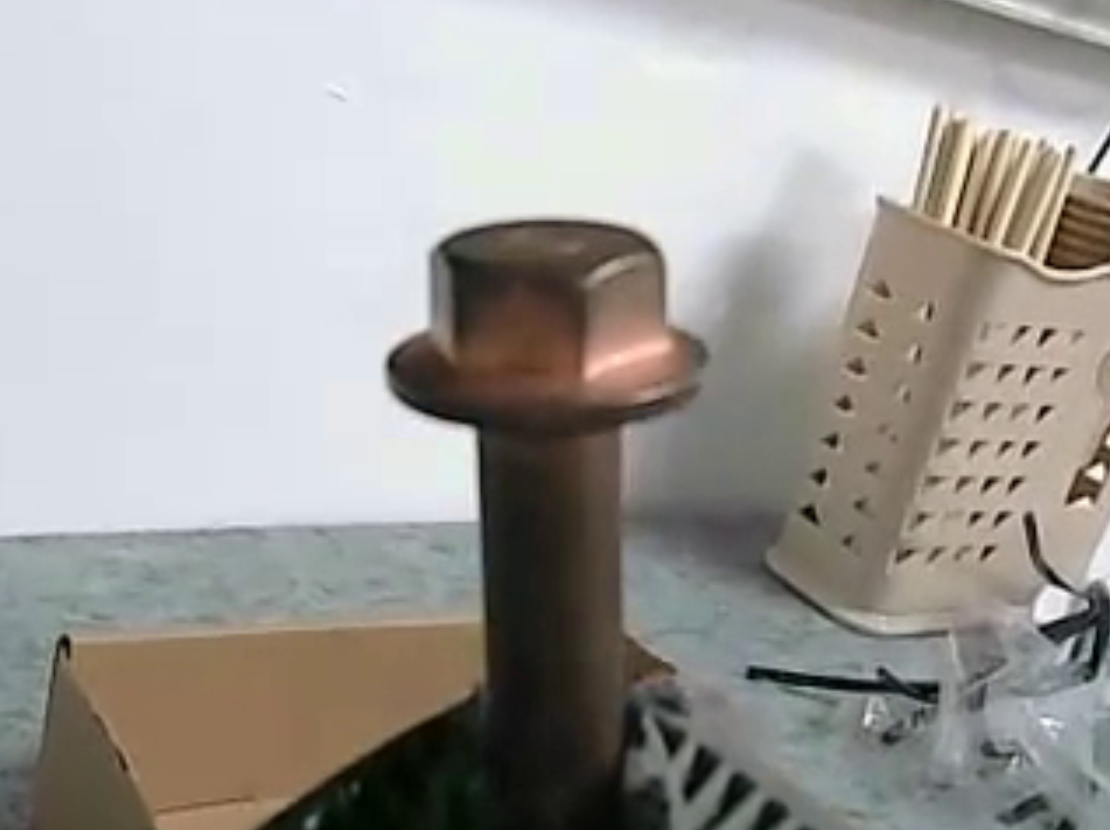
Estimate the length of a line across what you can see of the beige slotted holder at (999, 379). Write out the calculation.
Physical size ≈ 15.4 cm
Opposite edges: (923, 630), (1038, 266)
Apparent size = √((1038 − 923)² + (630 − 266)²) = 382 px
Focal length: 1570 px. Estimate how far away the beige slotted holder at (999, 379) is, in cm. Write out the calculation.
Depth = focal length × physical size ÷ apparent size = 1570 × 15.4 ÷ 382 = 63.3 cm
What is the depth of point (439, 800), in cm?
11.1
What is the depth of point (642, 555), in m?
0.645
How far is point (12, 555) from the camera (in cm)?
50.2
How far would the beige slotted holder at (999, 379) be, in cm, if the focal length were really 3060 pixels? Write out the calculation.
Depth = focal length × physical size ÷ apparent size = 3060 × 15.4 ÷ 382 = 123.4 cm
